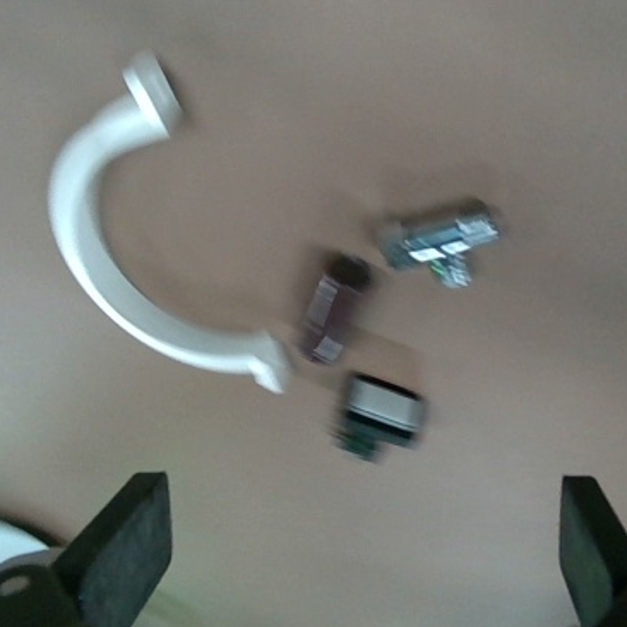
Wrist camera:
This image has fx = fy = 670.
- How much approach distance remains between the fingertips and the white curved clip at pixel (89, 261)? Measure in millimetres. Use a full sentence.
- The remaining forward travel before the fingers are even with the white curved clip at pixel (89, 261) is 212 mm.
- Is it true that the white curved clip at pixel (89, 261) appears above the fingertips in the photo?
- Yes.
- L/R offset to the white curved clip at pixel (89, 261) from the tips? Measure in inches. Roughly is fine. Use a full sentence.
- The left/right gap between the gripper fingers and the white curved clip at pixel (89, 261) measures 7 in to the left.
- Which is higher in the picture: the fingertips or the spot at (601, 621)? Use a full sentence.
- The fingertips are higher in the picture.
